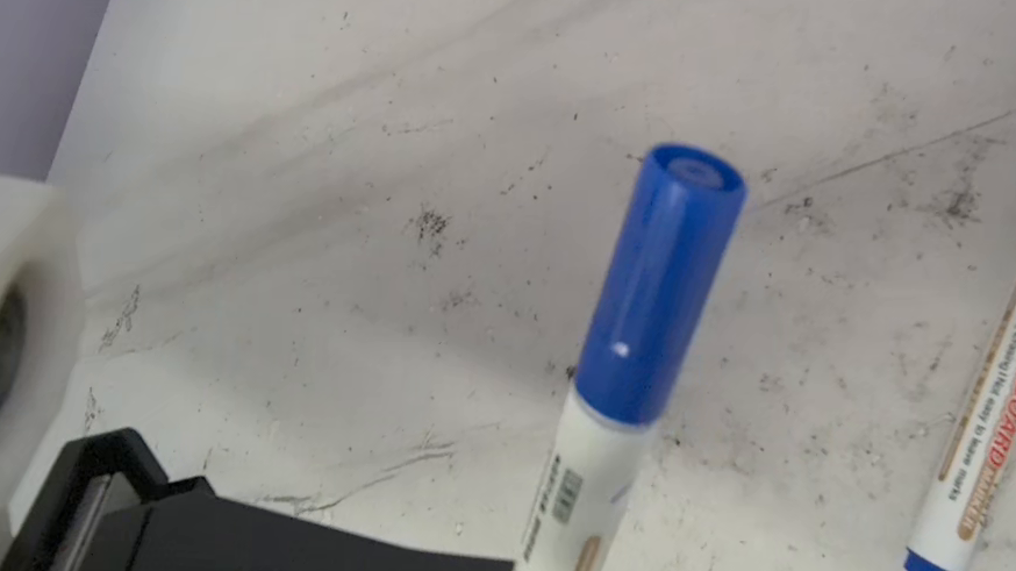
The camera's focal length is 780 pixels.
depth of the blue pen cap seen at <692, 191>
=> 95 mm
